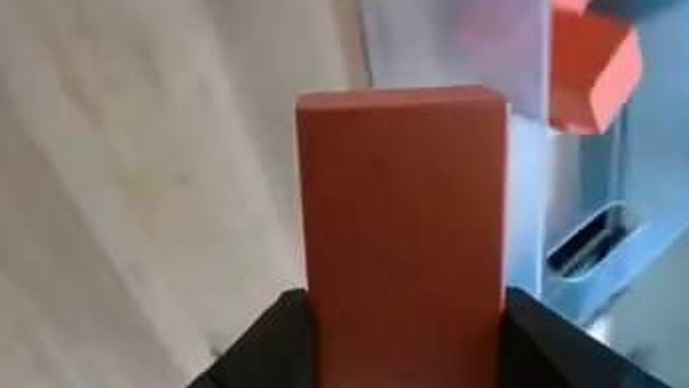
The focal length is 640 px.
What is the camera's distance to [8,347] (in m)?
0.189

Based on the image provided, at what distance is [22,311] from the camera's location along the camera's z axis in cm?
18.7

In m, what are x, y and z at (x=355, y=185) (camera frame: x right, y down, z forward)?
(0.001, -0.001, 0.088)

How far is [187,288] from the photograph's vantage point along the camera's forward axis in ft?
0.733

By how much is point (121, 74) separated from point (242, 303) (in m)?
0.102

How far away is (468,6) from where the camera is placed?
0.227m

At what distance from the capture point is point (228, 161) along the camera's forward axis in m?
0.215

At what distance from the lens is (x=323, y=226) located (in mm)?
89

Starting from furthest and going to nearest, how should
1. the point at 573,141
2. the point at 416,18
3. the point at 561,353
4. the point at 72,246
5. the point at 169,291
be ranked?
the point at 573,141
the point at 416,18
the point at 169,291
the point at 72,246
the point at 561,353

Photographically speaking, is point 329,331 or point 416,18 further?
point 416,18

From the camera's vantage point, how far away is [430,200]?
0.290ft

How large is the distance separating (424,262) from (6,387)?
16.2 centimetres

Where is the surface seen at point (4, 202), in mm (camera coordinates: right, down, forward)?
(-92, 2, 172)

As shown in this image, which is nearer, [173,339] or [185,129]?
[185,129]

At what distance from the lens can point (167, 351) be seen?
229 millimetres

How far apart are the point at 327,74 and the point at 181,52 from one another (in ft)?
0.188

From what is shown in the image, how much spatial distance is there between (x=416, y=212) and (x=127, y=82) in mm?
122

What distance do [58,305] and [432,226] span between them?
0.484ft

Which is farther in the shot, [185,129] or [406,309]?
[185,129]

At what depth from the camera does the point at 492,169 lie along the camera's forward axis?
0.287ft

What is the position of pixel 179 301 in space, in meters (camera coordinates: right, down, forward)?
(-0.058, 0.038, 0.224)

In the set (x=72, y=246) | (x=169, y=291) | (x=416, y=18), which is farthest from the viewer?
(x=416, y=18)
